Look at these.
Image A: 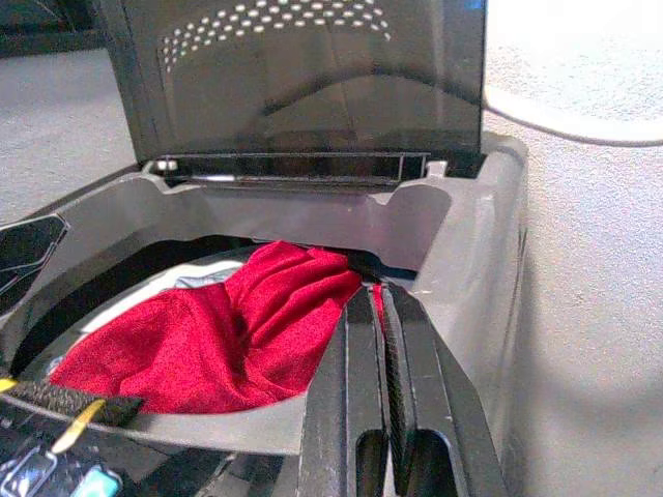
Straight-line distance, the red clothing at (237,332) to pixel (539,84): 37.1 cm.
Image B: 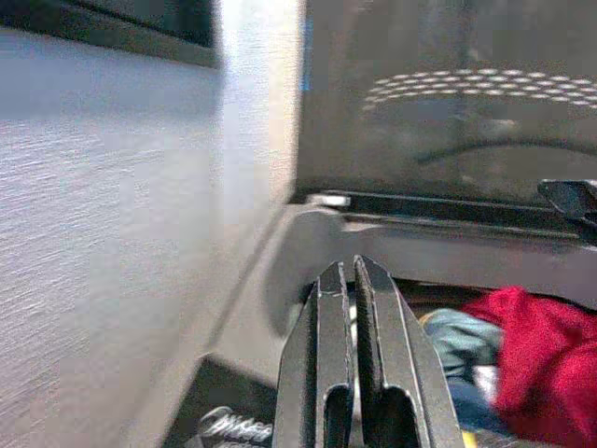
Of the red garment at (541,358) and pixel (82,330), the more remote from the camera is pixel (82,330).
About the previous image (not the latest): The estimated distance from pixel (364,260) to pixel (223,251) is 22.0 cm.
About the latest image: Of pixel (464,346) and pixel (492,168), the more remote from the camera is pixel (492,168).
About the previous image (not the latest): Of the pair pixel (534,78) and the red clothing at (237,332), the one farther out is pixel (534,78).
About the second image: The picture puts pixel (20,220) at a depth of 32.2 cm.
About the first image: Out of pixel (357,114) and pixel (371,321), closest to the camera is pixel (371,321).
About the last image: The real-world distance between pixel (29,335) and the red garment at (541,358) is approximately 43.4 cm.
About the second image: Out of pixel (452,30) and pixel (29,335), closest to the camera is pixel (29,335).
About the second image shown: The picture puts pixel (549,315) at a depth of 34.6 cm.
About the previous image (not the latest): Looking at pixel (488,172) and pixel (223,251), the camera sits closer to pixel (488,172).
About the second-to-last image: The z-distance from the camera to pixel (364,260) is 42.8 cm.
